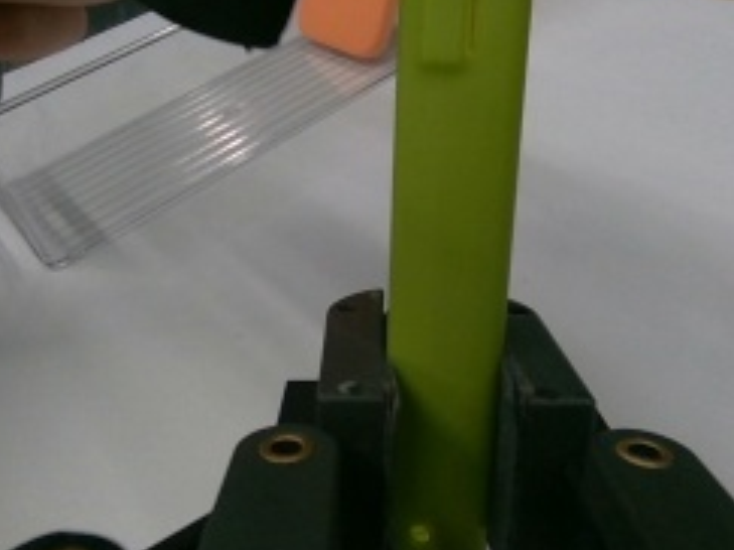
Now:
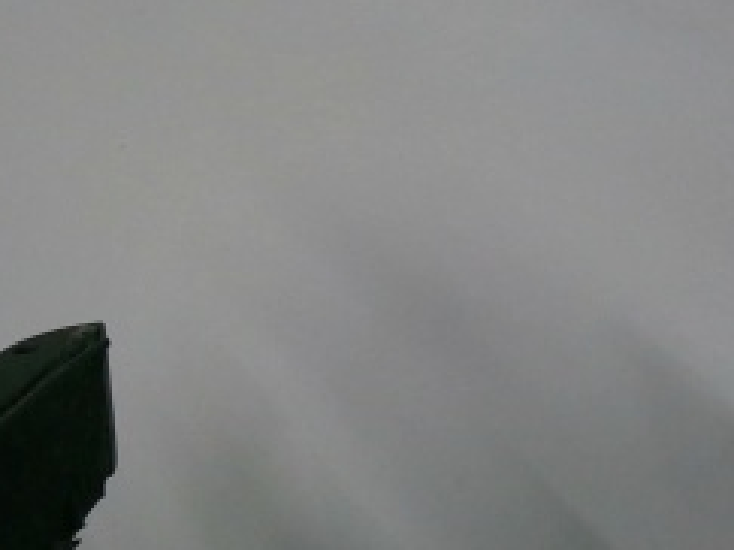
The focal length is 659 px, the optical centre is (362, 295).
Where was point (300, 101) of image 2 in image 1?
hidden
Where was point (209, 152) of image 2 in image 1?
hidden
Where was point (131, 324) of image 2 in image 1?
out of view
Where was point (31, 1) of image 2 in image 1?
[132, 325]
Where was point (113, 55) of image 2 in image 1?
[218, 397]
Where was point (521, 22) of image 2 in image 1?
[634, 338]
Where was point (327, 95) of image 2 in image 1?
hidden
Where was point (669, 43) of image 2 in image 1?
out of view
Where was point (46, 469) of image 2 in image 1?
on the gripper
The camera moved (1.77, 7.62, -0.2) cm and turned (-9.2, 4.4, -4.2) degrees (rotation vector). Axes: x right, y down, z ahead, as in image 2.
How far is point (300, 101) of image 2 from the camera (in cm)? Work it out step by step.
Match in image 1: hidden, so can't triangulate
Estimated depth ≈ 20.1 cm
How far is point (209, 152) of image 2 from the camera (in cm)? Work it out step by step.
Match in image 1: hidden, so can't triangulate
Estimated depth ≈ 19.1 cm
